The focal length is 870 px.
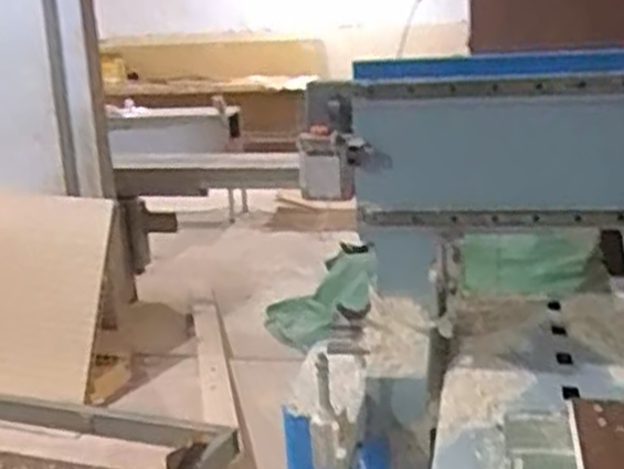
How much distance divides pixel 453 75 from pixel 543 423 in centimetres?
66.0

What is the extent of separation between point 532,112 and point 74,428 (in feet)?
5.664

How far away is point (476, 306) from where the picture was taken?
6.626ft

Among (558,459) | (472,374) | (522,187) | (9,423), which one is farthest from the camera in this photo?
(9,423)

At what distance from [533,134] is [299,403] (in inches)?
28.19

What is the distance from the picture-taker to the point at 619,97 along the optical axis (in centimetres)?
165.7

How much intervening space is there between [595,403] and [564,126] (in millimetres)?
566

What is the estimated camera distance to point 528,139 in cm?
175.2

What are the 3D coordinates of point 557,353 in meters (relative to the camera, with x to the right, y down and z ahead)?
(0.501, 0.242, 1.771)

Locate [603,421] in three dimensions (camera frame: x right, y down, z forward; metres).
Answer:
(0.462, 0.296, 1.372)

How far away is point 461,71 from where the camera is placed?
162.8 centimetres

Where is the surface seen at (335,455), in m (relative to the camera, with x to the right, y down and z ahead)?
(0.039, 0.373, 1.470)

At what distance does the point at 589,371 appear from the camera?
5.562 ft

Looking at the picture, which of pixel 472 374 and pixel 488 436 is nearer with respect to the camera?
pixel 488 436

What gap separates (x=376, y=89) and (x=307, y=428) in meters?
0.661

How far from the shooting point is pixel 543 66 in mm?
1615

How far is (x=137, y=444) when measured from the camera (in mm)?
2417

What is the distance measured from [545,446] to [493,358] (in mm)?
368

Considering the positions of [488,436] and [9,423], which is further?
[9,423]

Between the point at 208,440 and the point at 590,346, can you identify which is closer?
the point at 590,346

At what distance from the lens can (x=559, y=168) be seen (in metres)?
1.804

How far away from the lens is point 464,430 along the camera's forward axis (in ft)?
4.816

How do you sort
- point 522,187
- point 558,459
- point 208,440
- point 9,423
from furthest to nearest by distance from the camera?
1. point 9,423
2. point 208,440
3. point 522,187
4. point 558,459
